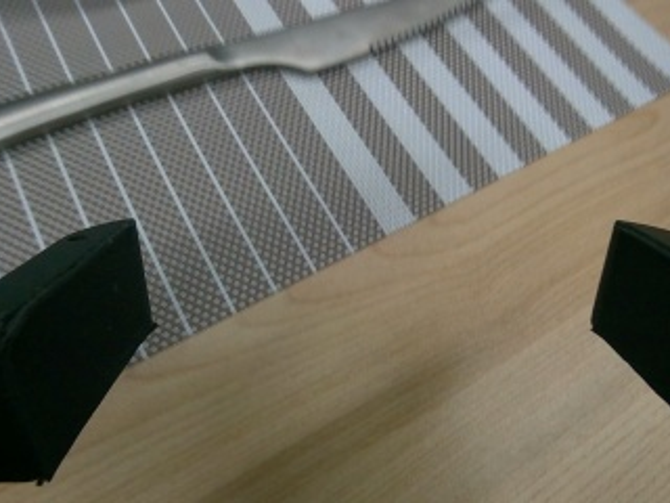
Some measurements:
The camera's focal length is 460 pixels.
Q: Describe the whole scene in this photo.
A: A metal knife with a serrated edge lies on a woven placemat with grey-brown and white stripes. The placemat rests on a light wood-grain surface. Two dark gripper fingers show at the left and right edges of the view.
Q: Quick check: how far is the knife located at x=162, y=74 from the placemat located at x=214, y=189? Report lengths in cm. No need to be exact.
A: As the crow flies, the knife located at x=162, y=74 to the placemat located at x=214, y=189 is 4 cm.
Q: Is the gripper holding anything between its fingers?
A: No, the gripper's fingers are open with nothing held between them.
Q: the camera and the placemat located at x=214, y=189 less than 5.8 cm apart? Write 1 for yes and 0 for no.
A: 0
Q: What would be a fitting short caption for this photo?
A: Knife on a striped placemat
